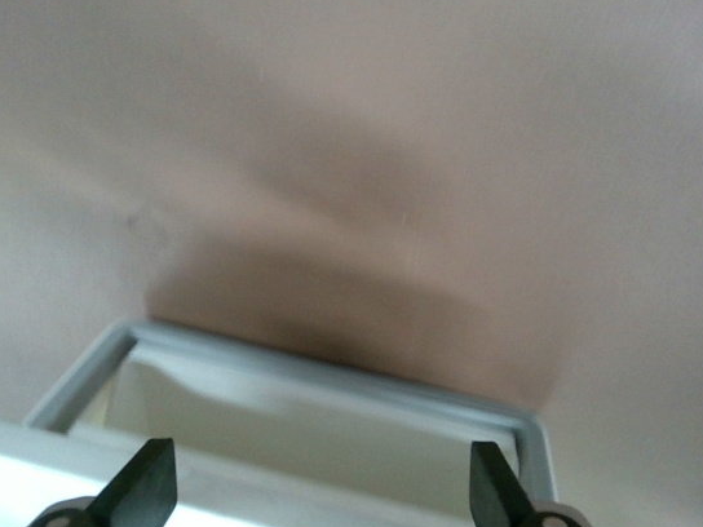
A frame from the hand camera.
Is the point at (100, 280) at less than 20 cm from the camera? no
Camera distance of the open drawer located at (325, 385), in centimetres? roughly 32 cm
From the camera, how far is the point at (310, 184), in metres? roughly 0.26 m
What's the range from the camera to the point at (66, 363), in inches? roughly 15 in
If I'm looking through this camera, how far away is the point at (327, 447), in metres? roughly 0.34 m
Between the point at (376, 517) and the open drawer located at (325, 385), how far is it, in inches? roughly 5 in
